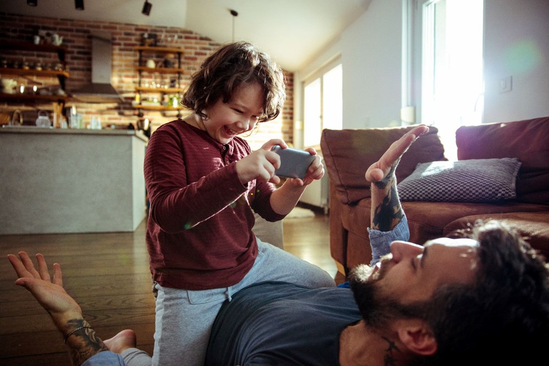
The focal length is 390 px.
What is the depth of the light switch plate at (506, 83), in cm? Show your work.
Edge pixels: (506, 77), (506, 92)
Real size ≈ 9.9 cm
Size in the image = 92 - 77 = 15 px
Depth = focal length × real size / size in the image = 390 × 9.9 / 15 = 257.4 cm
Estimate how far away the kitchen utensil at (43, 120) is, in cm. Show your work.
Edge pixels: (43, 110), (43, 127)
Real size ≈ 20.2 cm
Size in the image = 127 - 110 = 17 px
Depth = focal length × real size / size in the image = 390 × 20.2 / 17 = 463.4 cm
